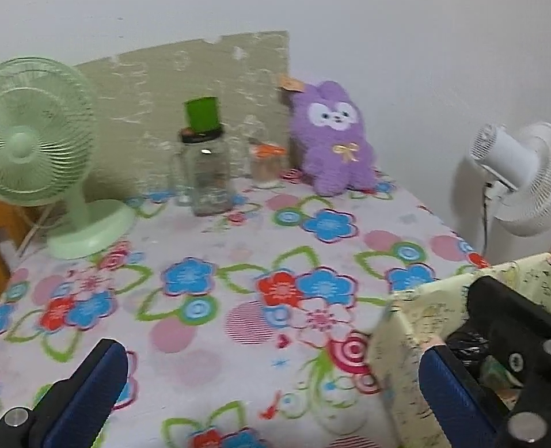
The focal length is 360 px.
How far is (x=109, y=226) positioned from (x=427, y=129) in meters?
0.71

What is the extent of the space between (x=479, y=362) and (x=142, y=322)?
35.4 cm

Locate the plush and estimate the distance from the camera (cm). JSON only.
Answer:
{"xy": [334, 150], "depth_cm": 59.0}

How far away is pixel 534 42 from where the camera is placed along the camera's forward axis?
69.5 centimetres

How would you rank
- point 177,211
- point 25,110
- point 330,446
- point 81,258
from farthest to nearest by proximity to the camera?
point 177,211
point 81,258
point 25,110
point 330,446

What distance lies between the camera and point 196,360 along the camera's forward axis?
0.33 meters

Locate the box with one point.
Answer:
[410,387]

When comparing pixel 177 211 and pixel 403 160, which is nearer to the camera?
pixel 177 211

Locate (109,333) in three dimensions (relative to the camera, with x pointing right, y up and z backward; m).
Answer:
(-0.192, -0.125, -0.365)

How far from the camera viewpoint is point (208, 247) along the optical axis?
0.50 meters

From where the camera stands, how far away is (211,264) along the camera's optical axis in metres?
0.47

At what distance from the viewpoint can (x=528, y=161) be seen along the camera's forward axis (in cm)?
64.4

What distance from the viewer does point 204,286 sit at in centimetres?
42.8

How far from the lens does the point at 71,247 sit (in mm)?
505

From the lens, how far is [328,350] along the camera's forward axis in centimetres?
33.3

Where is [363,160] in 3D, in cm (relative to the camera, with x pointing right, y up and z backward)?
(15.4, 11.1, -60.2)

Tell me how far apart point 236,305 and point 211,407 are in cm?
13.5

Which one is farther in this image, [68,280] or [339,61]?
[339,61]

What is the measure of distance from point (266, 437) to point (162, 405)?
102mm
